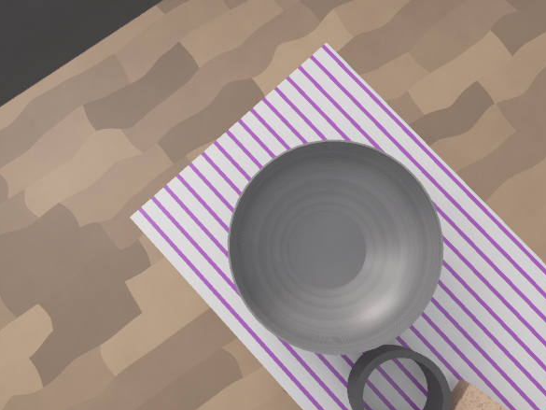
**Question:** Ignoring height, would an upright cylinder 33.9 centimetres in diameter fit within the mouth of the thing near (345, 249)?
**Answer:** no

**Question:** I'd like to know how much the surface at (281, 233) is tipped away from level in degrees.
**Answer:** 24

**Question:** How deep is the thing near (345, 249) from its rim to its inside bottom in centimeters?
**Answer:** 6.5

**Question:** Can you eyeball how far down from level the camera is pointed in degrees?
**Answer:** 81

